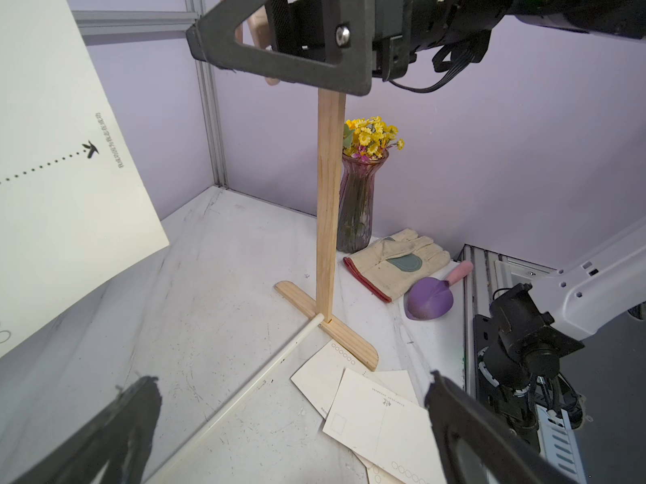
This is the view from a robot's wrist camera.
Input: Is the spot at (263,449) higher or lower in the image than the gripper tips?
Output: lower
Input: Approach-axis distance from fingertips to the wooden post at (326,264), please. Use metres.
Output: 0.291 metres
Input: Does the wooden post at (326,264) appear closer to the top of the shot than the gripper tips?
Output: yes
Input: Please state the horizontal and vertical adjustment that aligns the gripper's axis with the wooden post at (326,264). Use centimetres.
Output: right: 4.4 centimetres, down: 13.4 centimetres
